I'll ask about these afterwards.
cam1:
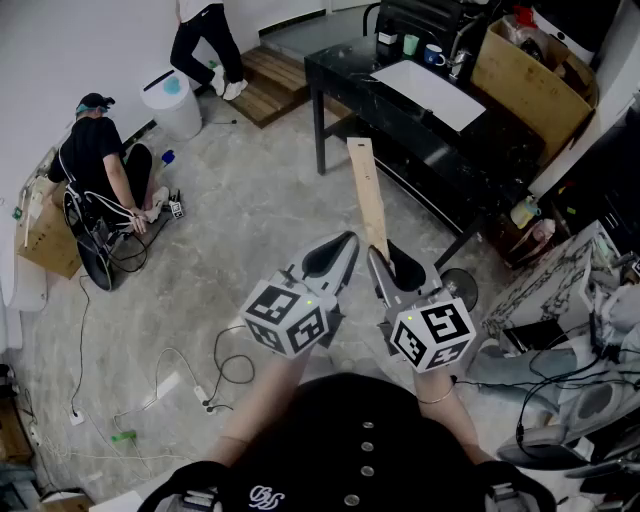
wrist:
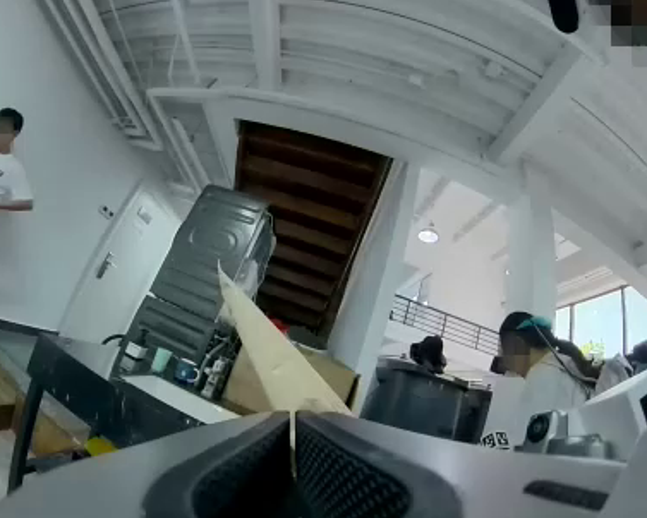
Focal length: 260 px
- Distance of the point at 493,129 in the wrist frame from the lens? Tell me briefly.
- 160 centimetres from the camera.
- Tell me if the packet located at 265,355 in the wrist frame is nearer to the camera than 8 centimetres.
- No
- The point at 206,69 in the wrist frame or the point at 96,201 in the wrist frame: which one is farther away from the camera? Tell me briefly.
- My answer is the point at 96,201 in the wrist frame.
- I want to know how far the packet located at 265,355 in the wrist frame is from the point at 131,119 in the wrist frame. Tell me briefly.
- The distance is about 279 centimetres.
